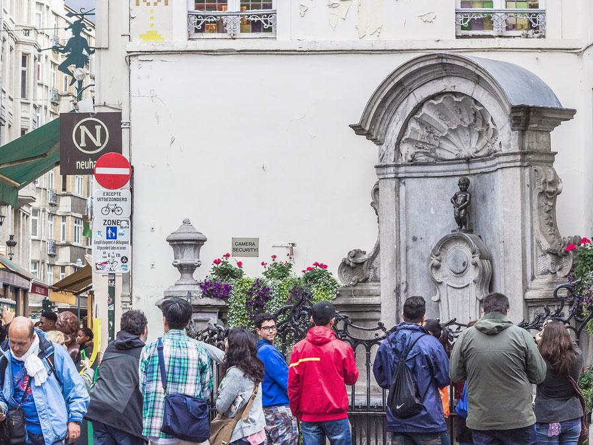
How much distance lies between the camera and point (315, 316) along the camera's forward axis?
33.4 feet

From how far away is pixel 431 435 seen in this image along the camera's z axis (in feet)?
31.3

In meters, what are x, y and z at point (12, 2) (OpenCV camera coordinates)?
(-13.17, -10.17, 58.08)

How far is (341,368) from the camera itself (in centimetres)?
1009

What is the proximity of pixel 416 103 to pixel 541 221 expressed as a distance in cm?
237

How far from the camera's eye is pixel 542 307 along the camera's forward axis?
50.2 ft

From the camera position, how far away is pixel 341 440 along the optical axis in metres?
10.1

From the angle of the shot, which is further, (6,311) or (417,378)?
(6,311)

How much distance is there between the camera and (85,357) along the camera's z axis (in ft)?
39.5

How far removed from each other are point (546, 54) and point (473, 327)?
1069 centimetres

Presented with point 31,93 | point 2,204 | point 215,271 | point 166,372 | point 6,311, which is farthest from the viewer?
point 31,93

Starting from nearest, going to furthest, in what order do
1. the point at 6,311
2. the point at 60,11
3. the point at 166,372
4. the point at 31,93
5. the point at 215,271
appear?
the point at 166,372, the point at 6,311, the point at 215,271, the point at 31,93, the point at 60,11

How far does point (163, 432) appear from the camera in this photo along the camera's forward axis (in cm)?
912

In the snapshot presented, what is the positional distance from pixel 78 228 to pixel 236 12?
5622 cm

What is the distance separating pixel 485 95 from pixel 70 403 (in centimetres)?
850

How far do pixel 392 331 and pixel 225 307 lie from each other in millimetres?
6563

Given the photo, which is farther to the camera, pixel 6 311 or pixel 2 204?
pixel 2 204

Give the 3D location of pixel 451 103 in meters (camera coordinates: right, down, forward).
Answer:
(2.06, -1.57, 16.65)

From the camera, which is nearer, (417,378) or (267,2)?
(417,378)

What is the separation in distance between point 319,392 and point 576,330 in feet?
11.5

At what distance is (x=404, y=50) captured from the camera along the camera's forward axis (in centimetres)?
1960

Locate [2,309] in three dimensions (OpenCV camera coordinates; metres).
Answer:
(-3.45, 1.02, 14.74)

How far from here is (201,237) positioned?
1647 centimetres
